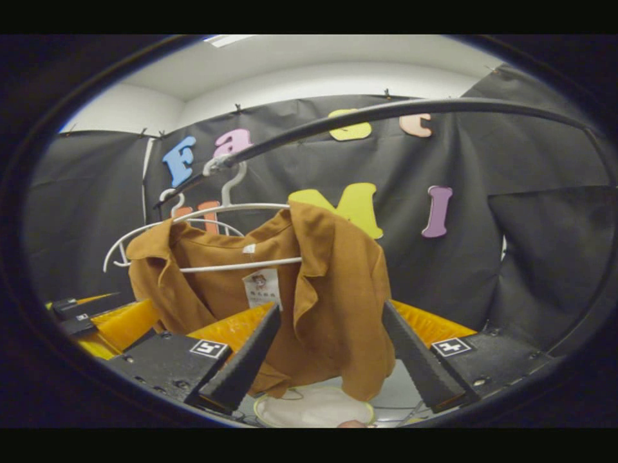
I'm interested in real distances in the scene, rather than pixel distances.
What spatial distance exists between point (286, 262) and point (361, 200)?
1.863ft

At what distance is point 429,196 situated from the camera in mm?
711

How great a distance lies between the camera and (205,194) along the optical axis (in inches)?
32.40

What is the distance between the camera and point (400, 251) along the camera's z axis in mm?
764

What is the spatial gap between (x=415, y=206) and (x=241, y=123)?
0.897 m

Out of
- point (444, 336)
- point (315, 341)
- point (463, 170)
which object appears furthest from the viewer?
point (463, 170)

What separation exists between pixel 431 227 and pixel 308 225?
2.313ft

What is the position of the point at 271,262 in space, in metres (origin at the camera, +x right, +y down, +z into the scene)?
(-0.053, 0.048, 0.271)

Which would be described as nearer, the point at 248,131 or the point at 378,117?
the point at 378,117

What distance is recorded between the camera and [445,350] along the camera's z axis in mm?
54

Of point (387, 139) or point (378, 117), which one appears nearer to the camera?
point (378, 117)

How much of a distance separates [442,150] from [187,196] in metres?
1.292

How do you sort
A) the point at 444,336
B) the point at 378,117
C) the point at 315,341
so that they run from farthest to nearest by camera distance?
the point at 315,341 → the point at 378,117 → the point at 444,336

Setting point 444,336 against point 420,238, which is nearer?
point 444,336

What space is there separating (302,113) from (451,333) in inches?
37.38

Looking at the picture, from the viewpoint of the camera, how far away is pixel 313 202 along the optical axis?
2.552ft

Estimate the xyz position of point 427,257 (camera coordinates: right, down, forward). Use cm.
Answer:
(53.1, 12.4, 75.0)

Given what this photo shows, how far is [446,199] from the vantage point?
69.7 centimetres

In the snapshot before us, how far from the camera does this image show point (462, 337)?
6.0 centimetres

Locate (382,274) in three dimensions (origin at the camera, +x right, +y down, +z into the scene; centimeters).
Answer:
(11.6, 7.6, 28.7)

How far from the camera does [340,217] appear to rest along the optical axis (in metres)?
0.291

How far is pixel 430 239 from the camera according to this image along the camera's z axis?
0.736 metres

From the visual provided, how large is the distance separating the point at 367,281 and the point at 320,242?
0.311 feet
